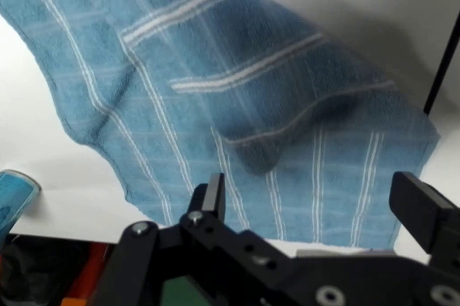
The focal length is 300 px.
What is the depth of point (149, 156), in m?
0.399
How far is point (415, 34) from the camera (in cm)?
23.9
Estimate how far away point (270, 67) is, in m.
0.234
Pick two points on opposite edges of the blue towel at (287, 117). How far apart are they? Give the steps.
True size ≈ 39.4 cm
Edges: (49, 87), (438, 136)
Apparent size = √((438 − 49)² + (136 − 87)²) = 392 px
